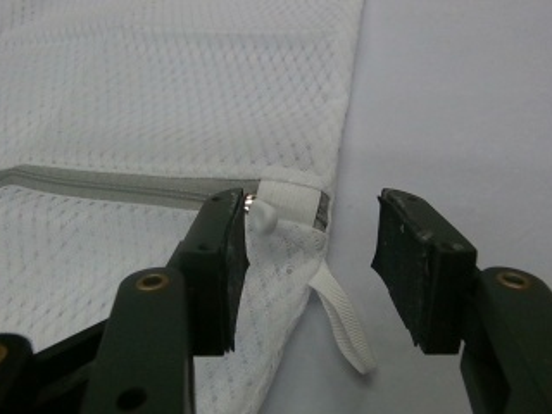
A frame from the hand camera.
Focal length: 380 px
<question>What distance is the zipper slider at (261, 214) from the camera at in cm? Tell me briefly.</question>
<answer>Depth: 14.2 cm.</answer>
<question>Guess how far the spot at pixel (454, 64) is from the lens. I need it in cm. Tell me briefly.</question>
<answer>Looks like 18.3 cm.</answer>
<question>Where along the depth axis is the spot at pixel (287, 261), counting from the camera in cm? Tell me briefly.</question>
<answer>Maybe 13.3 cm.</answer>
<question>Quick one: depth of the spot at pixel (240, 137) in cm? Tell me briefly.</question>
<answer>That's 18.1 cm.</answer>
